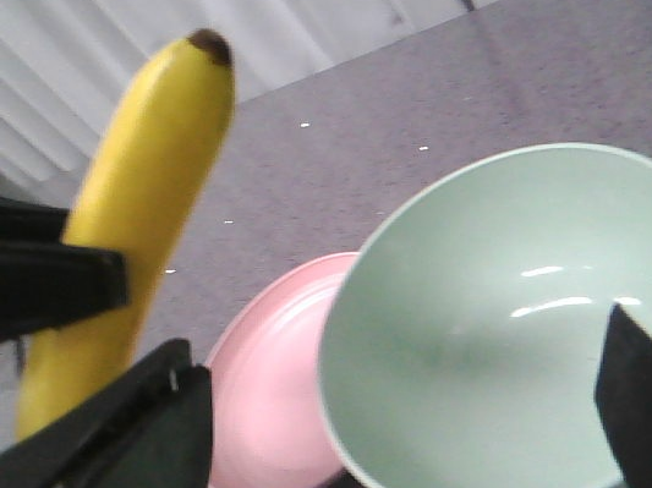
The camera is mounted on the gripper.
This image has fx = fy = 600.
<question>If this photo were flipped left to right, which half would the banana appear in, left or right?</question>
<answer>Right</answer>
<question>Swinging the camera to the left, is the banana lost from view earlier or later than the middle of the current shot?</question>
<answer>Later</answer>
